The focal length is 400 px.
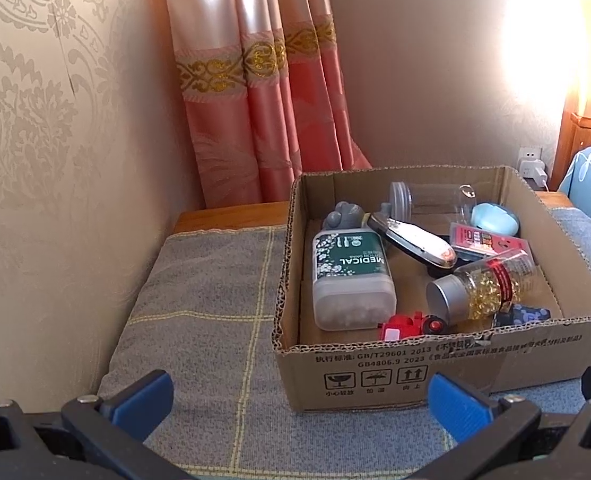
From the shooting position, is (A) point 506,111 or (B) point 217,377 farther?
(A) point 506,111

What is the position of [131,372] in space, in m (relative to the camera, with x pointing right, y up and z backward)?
(-0.146, -0.114, -0.315)

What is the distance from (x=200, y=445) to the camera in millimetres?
264

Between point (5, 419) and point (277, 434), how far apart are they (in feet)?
0.750

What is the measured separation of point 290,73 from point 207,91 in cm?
22.7

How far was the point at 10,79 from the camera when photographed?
9.20 inches

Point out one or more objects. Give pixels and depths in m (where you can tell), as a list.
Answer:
- clear correction tape dispenser [414, 242]
- red toy [407, 325]: 0.283 m
- cardboard box [417, 370]: 0.238 m

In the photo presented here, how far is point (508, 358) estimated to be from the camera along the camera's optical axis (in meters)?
0.231

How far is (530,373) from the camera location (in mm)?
243

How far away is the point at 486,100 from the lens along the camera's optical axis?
3.413 ft

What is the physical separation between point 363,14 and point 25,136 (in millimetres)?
940

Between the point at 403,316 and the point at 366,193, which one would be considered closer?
the point at 403,316

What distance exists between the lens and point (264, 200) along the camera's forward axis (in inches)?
25.06

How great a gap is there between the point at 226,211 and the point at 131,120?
17.8 centimetres

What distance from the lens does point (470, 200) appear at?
1.308 feet

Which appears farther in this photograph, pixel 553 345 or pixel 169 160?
pixel 169 160

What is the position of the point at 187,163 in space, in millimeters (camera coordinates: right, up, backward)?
(-171, 124, -604)

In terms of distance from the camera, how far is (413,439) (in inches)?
9.71
